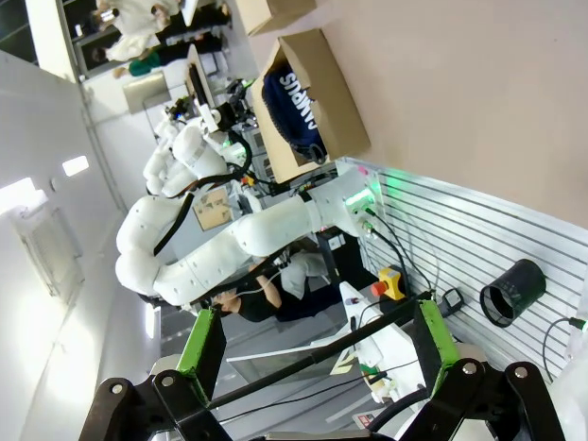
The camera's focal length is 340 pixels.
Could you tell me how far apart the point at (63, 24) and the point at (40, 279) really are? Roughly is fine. About 472 cm.
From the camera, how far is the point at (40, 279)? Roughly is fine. About 212 cm.
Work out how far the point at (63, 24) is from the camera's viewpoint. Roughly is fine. About 420 cm.
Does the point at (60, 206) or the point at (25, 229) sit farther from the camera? The point at (60, 206).
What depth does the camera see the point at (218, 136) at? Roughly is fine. About 97 cm.
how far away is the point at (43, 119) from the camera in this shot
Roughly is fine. About 315 cm.
